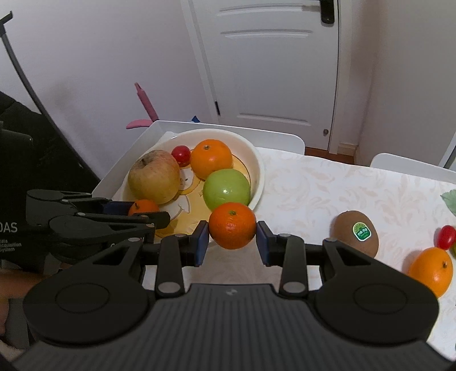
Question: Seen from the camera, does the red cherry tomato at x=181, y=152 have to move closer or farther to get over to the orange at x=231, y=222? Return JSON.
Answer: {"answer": "closer"}

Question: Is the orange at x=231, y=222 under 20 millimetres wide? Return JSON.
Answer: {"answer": false}

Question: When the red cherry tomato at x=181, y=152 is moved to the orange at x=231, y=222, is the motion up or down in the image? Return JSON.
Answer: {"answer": "down"}

